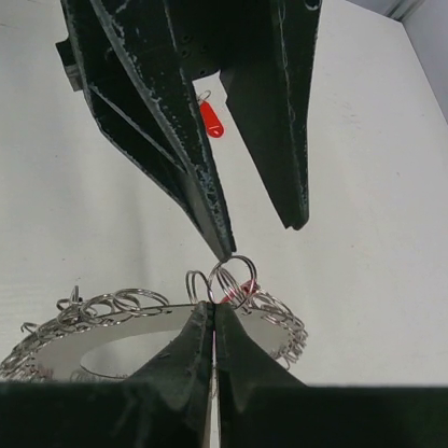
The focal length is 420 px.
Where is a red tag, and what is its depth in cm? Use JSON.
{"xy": [215, 124], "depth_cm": 44.3}
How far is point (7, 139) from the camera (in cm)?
33.6
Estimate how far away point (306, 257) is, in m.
0.43
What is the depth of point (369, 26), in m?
0.70
